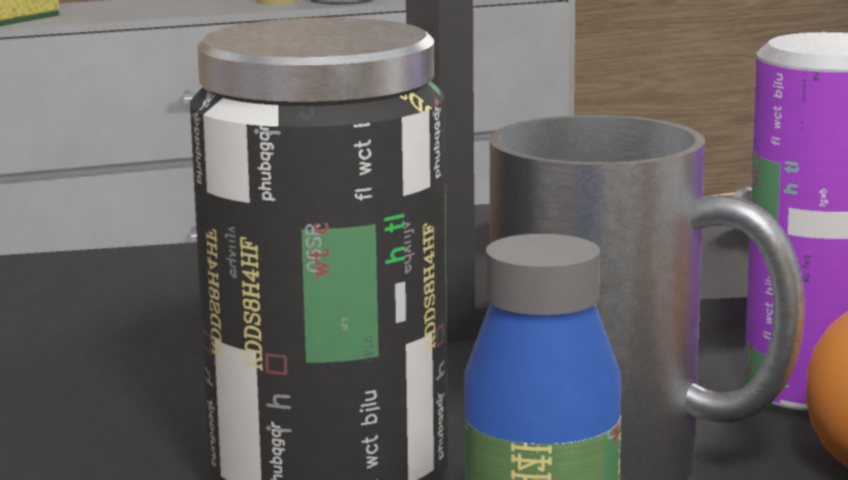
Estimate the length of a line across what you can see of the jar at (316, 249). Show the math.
Real size ~ 7.9 cm
Endpoints: (197, 250), (445, 248)
Size in the image = sqrt((445 - 197)**2 + (250 - 248)**2) = 248 px
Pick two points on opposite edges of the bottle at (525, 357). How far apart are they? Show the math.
Real size ~ 3.8 cm
Endpoints: (470, 357), (614, 357)
Size in the image = 614 - 470 = 144 px
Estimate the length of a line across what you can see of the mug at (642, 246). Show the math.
Real size ~ 11.9 cm
Endpoints: (570, 116), (738, 420)
Size in the image = sqrt((738 - 570)**2 + (420 - 116)**2) = 347 px
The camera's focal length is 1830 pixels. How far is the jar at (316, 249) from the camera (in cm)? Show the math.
Distance = focal length * real size / size in the image = 1830 * 7.9 / 248 = 58.3 cm
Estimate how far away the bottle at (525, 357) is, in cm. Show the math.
Distance = focal length * real size / size in the image = 1830 * 3.8 / 144 = 48.3 cm
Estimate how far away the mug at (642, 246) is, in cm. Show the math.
Distance = focal length * real size / size in the image = 1830 * 11.9 / 347 = 62.8 cm
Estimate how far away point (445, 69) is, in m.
0.720
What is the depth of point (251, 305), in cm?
56.7
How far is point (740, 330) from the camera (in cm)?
76.1
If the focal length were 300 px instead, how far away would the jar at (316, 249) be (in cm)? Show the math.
Distance = focal length * real size / size in the image = 300 * 7.9 / 248 = 9.6 cm
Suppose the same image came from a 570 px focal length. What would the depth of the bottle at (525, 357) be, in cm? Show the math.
Distance = focal length * real size / size in the image = 570 * 3.8 / 144 = 15.0 cm
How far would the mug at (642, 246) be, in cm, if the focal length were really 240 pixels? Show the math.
Distance = focal length * real size / size in the image = 240 * 11.9 / 347 = 8.2 cm
